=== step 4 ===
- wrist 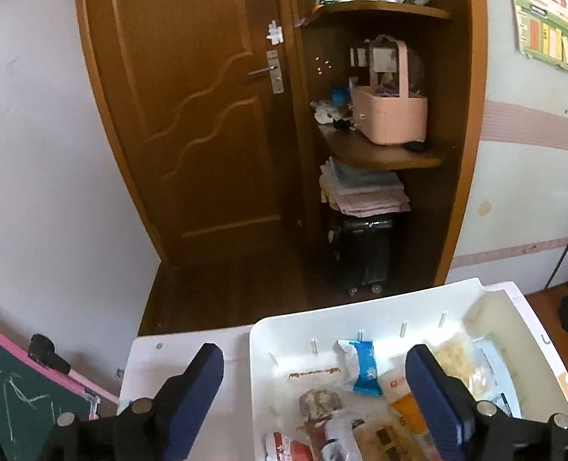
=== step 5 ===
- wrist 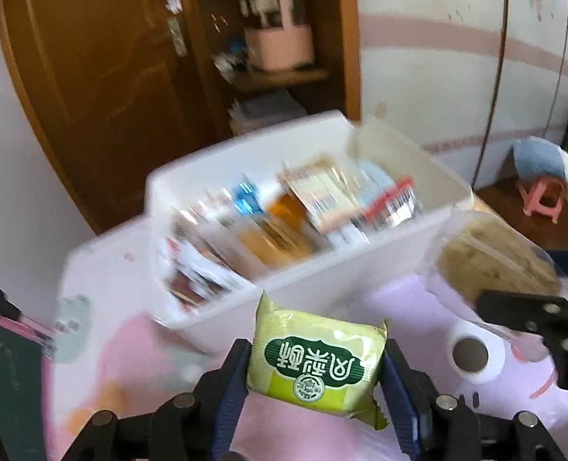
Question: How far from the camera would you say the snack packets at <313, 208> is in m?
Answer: Roughly 0.279 m from the viewpoint.

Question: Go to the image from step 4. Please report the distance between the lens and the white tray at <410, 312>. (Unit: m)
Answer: Roughly 0.317 m from the viewpoint.

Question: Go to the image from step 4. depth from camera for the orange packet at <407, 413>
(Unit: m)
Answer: The orange packet at <407, 413> sits about 0.220 m away.

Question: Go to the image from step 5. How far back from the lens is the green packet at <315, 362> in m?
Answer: Depth: 0.093 m.

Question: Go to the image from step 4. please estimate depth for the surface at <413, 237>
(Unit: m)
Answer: Somewhere near 0.991 m.

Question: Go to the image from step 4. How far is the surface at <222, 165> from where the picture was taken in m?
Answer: The depth is 1.292 m.

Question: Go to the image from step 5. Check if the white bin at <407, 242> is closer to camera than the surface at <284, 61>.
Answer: yes

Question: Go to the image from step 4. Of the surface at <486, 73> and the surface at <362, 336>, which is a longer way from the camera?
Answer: The surface at <486, 73> is further away.

